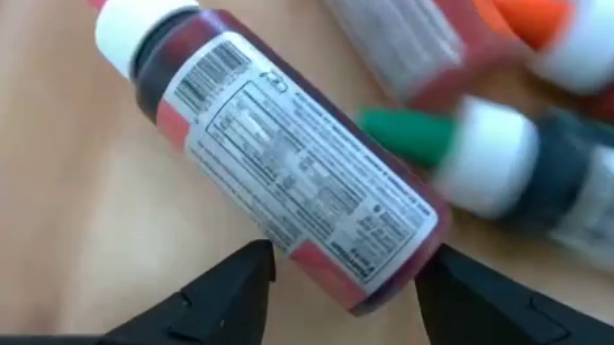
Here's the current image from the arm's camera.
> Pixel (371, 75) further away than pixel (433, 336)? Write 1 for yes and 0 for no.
1
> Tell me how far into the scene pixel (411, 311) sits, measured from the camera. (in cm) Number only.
11.8
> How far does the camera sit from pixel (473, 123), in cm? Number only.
10.2
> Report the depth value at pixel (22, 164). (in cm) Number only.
12.1
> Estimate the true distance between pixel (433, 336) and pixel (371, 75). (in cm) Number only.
7.8
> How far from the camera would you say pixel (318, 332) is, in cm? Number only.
11.5
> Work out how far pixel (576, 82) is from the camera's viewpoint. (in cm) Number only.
11.7
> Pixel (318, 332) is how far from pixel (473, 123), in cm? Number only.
6.8
